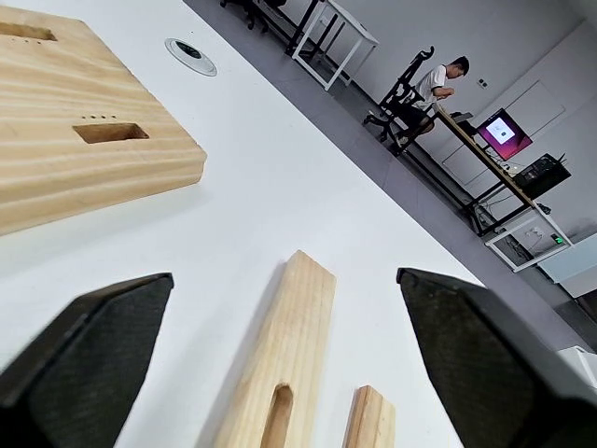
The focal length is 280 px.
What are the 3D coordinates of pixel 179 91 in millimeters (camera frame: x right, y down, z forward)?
(-106, -143, 260)

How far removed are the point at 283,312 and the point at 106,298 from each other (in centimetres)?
10.1

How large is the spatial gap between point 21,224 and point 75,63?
0.12m

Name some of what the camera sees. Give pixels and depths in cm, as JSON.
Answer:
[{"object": "leg", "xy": [290, 365], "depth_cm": 14.0}]

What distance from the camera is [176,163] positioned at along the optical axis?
0.578 feet

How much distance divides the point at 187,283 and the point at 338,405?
115 mm

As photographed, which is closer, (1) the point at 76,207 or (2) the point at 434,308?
(2) the point at 434,308

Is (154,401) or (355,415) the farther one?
(355,415)

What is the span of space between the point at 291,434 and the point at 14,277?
5.28 inches

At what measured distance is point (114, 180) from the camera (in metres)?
0.15

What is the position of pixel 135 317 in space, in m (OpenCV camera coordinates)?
(-0.043, 0.019, 0.077)

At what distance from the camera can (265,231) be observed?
221mm

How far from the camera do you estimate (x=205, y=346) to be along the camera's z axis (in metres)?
0.14

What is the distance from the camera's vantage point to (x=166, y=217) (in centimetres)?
17.8

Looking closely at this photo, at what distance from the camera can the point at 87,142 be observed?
15.6cm

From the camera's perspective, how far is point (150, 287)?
3.32 inches

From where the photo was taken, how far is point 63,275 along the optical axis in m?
0.13

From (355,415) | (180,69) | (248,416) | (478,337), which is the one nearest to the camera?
(478,337)
